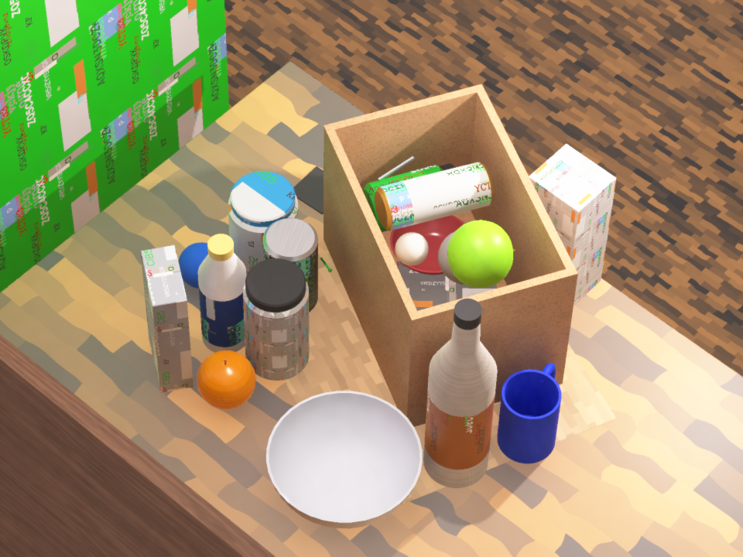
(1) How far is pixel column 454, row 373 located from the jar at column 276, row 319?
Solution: 0.25 meters
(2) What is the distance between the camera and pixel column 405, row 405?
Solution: 2.91 meters
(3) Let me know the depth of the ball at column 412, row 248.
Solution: 2.93 meters
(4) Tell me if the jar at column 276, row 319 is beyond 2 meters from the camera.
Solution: Yes
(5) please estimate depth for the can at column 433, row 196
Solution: 2.90 meters
